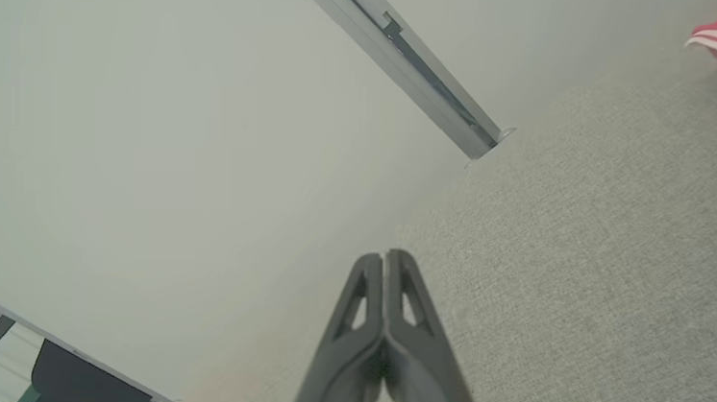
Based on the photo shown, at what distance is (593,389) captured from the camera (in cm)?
20.7

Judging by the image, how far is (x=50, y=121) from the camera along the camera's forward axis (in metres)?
0.838

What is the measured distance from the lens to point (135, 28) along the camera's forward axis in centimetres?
74.4

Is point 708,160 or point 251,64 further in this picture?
point 251,64

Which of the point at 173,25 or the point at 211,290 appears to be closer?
the point at 173,25

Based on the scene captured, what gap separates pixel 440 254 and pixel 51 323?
108.4cm

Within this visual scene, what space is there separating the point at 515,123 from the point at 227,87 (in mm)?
472

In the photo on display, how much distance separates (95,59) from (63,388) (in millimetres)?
1282

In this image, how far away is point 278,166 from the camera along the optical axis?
844mm

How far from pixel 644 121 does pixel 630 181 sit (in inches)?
2.27

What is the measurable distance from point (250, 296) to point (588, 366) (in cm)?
87.1

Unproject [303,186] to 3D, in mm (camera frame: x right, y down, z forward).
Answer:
(-101, -26, 860)

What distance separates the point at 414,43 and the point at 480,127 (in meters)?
0.175

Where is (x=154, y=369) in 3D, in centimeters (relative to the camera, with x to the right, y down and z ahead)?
(-50.5, 41.7, 115.9)

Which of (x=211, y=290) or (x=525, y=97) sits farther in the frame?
(x=211, y=290)

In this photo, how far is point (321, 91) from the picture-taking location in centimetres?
76.8

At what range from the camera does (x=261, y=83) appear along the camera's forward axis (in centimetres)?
77.2

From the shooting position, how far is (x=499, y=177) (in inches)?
16.07

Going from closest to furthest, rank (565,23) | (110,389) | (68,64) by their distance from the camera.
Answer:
(565,23)
(68,64)
(110,389)

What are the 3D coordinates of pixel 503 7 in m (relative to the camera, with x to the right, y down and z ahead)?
(0.208, -0.281, 0.685)

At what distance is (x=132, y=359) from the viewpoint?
114.1 centimetres

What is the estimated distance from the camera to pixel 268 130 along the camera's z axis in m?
0.811

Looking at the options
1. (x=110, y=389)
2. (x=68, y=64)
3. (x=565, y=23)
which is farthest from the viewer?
(x=110, y=389)
